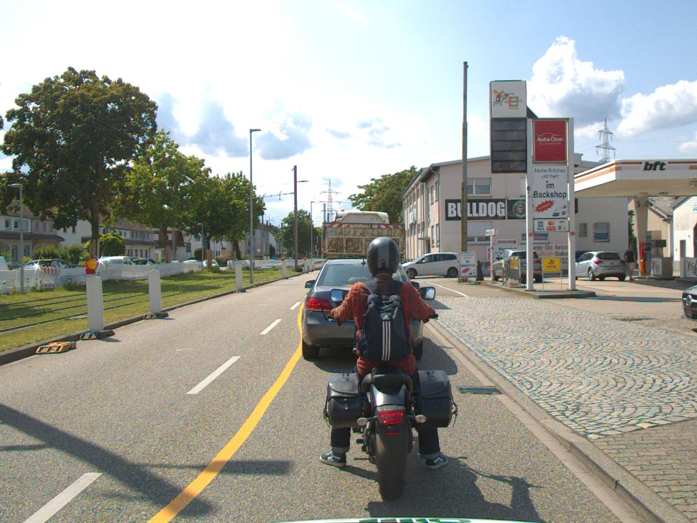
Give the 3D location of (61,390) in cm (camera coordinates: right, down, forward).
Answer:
(-349, 149, 873)

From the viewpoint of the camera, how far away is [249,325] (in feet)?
51.3

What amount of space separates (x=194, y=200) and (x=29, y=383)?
5181cm

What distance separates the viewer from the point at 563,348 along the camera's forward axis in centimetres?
1093

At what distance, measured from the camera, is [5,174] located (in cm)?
4161

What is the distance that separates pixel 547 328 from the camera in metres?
13.7

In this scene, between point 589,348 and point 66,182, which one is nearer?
point 589,348

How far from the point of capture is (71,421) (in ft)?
22.7

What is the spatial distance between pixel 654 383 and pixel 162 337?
9454 millimetres

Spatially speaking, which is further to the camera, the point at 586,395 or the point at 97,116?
the point at 97,116

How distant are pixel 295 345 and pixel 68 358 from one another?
12.0 ft

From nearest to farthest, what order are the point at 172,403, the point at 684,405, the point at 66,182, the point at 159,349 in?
1. the point at 684,405
2. the point at 172,403
3. the point at 159,349
4. the point at 66,182

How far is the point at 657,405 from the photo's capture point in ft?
22.6

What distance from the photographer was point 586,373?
28.9 ft

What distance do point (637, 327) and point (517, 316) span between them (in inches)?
134

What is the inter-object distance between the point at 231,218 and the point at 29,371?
65.1m

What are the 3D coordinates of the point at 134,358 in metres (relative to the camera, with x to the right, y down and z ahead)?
(-3.35, 1.45, 11.20)

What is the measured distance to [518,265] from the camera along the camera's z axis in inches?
1359

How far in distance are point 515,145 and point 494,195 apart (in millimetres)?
24446

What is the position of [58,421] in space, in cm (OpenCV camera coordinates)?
(-274, 144, 678)

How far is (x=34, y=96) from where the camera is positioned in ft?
132

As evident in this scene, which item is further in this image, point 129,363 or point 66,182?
point 66,182

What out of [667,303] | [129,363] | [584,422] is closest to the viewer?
[584,422]
